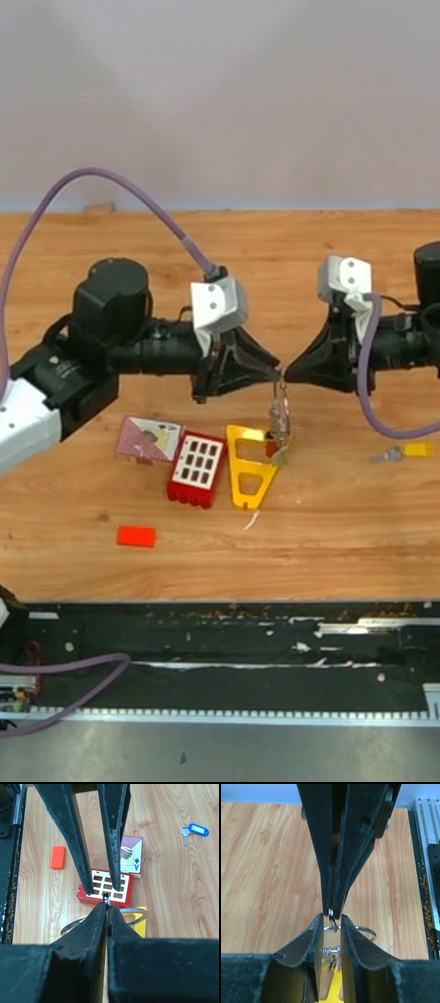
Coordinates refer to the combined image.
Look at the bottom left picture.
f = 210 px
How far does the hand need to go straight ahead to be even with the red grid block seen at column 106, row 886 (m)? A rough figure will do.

0.17

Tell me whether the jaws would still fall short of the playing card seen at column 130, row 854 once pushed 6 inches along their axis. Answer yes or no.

Yes.

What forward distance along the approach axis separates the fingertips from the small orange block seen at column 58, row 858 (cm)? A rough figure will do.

24

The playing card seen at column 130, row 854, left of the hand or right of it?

right

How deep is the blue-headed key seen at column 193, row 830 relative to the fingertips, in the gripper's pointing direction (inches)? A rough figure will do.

12

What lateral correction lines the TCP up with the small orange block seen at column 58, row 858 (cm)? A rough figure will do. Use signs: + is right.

-12

